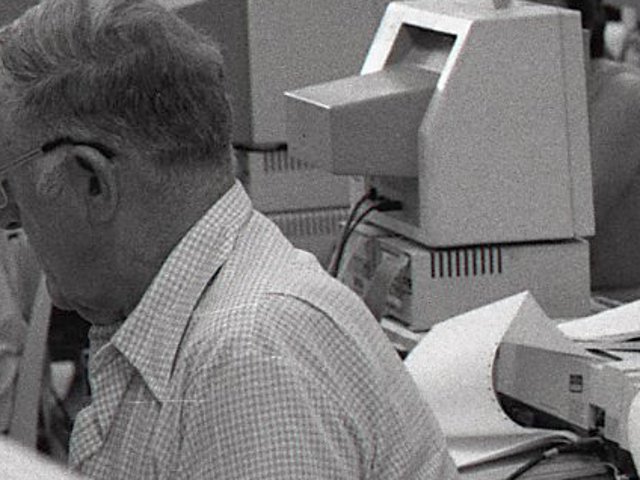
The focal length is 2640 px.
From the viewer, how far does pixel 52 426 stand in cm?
450

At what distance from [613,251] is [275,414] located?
6.80 feet

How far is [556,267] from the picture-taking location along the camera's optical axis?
3.33m

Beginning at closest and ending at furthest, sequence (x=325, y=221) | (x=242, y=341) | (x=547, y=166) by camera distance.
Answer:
(x=242, y=341), (x=547, y=166), (x=325, y=221)

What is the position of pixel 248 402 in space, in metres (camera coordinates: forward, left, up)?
(1.83, 0.05, -0.11)

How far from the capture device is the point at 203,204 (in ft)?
6.56

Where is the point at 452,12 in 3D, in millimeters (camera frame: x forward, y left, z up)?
(3370, -167, 289)

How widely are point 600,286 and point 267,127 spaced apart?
616 millimetres

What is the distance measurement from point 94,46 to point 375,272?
1495 mm

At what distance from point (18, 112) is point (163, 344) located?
219 millimetres

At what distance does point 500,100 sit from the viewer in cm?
327

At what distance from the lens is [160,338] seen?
194 cm

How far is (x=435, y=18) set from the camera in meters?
3.36

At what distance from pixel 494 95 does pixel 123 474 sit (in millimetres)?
1422

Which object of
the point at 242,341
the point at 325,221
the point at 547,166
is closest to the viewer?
the point at 242,341

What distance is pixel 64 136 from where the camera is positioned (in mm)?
1995

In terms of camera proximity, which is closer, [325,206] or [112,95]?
[112,95]

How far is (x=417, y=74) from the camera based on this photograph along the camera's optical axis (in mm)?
3340

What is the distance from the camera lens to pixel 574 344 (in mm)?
2929

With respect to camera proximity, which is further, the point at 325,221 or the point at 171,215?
the point at 325,221

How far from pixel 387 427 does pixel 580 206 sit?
1498 mm

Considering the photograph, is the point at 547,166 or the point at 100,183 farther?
the point at 547,166

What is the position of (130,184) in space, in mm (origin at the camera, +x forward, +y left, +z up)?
(1996, 139, 41)
